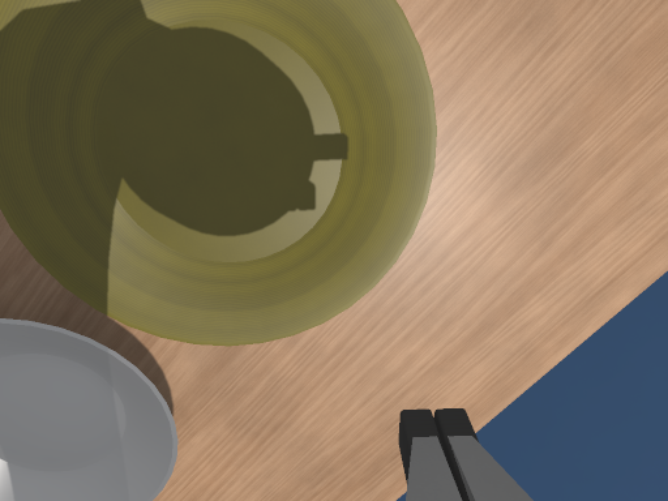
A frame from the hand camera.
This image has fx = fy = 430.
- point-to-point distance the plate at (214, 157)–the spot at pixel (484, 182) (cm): 15
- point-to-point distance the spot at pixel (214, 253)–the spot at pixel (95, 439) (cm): 16
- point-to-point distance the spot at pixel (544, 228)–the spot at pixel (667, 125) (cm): 9
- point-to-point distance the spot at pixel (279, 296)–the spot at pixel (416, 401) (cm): 14
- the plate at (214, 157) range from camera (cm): 22
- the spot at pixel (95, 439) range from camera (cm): 28
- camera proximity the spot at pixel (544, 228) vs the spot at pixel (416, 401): spot at pixel (544, 228)
